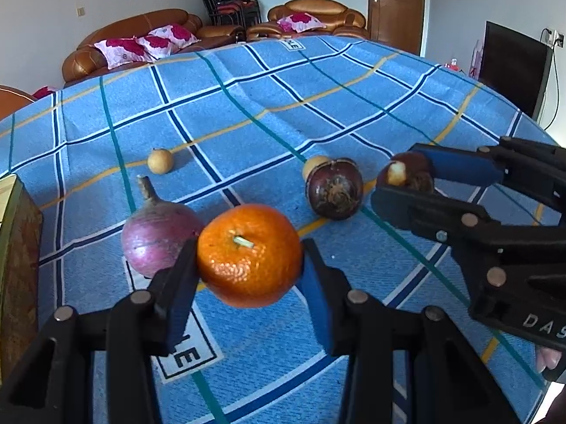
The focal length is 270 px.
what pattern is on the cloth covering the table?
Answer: Plaid check
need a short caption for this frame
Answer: Gripper holding a small citrus fruit
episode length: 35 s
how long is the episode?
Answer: The episode is 35 s long.
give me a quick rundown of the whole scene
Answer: A black gripper is closed around an orange citrus fruit above a table with a blue cloth. A purple onion-like bulb, a small tan ball and some dark brown round items are nearby, and another black gripper reaches in from the right. Brown leather sofas with pink and white cushions are in the background.
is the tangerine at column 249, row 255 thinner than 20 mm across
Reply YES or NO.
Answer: NO
